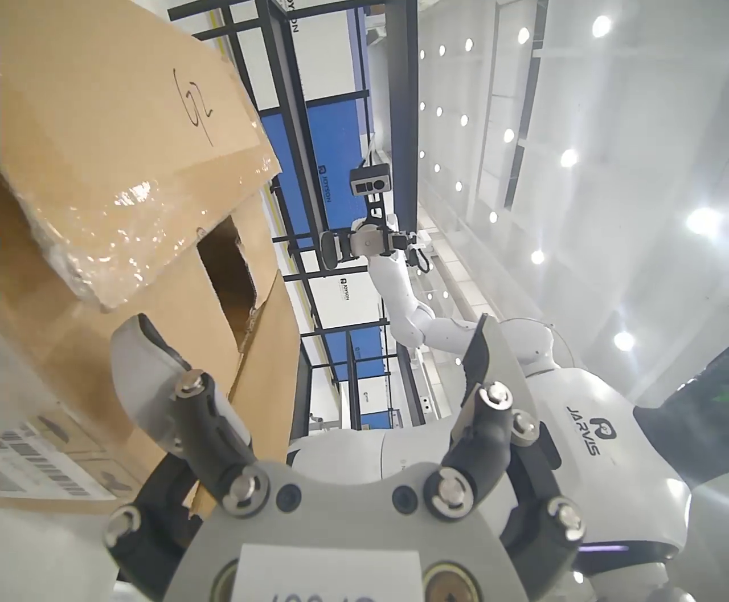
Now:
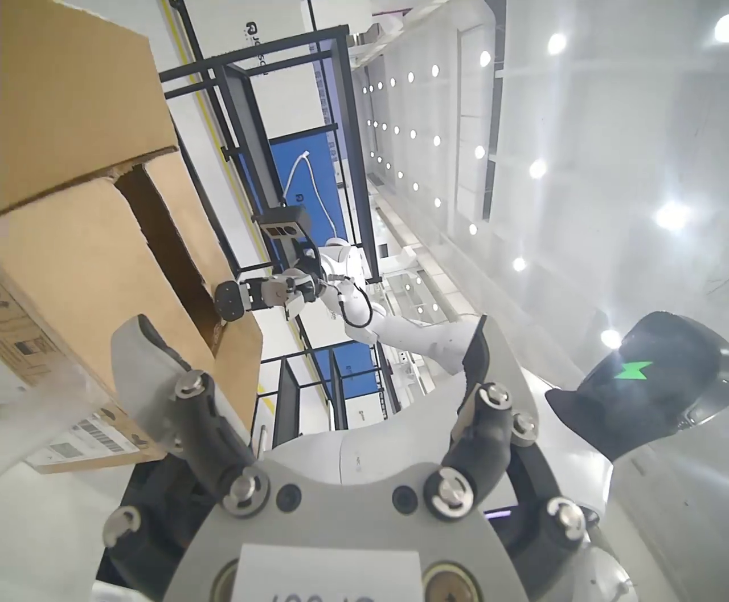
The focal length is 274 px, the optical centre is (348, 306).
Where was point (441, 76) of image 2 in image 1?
[475, 51]
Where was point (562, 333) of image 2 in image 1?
[574, 332]
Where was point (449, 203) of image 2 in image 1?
[470, 187]
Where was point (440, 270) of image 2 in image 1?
[455, 257]
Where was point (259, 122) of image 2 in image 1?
[296, 79]
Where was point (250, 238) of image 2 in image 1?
[268, 209]
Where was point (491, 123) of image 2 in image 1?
[523, 106]
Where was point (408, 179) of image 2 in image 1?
[430, 160]
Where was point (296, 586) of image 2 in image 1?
on the gripper
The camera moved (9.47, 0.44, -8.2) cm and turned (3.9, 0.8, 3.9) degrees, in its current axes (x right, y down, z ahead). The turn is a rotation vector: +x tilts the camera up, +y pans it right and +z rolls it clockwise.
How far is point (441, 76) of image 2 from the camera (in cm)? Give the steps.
Match in image 1: (475, 51)
Lens distortion: too large to triangulate
Depth by eye: about 454.1 cm
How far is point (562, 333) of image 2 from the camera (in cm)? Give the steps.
Match in image 1: (574, 332)
Lens distortion: too large to triangulate
Depth by eye: about 449.7 cm
